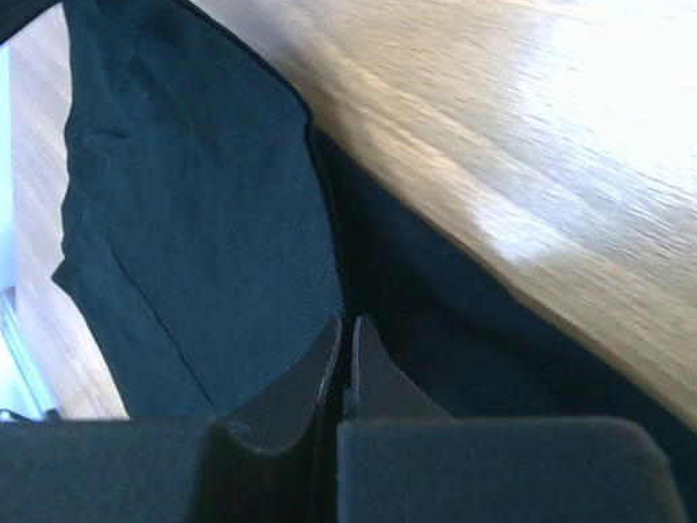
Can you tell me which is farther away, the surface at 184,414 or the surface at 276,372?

The surface at 184,414

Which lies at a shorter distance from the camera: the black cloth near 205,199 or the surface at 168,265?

The black cloth near 205,199

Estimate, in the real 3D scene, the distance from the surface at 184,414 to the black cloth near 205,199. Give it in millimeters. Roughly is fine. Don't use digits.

One hundred twenty-five millimetres

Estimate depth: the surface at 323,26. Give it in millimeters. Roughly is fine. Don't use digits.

One hundred eighty-eight millimetres

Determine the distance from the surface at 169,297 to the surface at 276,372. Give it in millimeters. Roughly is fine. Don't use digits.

Ninety-five millimetres

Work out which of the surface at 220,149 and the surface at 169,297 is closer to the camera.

The surface at 220,149

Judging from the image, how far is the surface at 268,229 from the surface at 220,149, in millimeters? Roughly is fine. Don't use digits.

Forty-five millimetres

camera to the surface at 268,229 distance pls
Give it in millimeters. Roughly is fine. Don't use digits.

Two hundred seventeen millimetres

